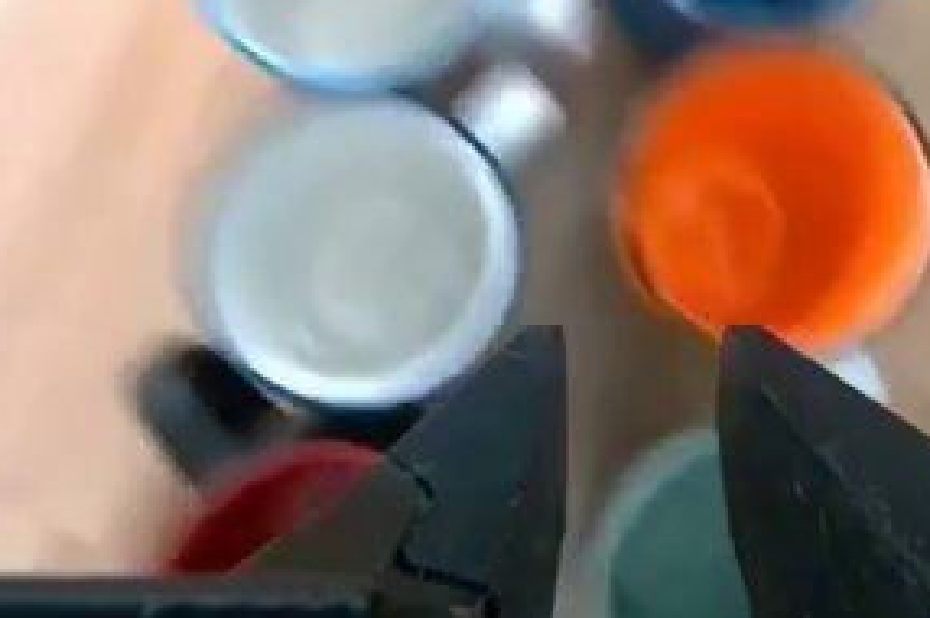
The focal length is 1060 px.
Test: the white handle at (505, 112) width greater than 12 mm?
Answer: Yes
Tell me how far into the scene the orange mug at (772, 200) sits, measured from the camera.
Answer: Approximately 285 mm
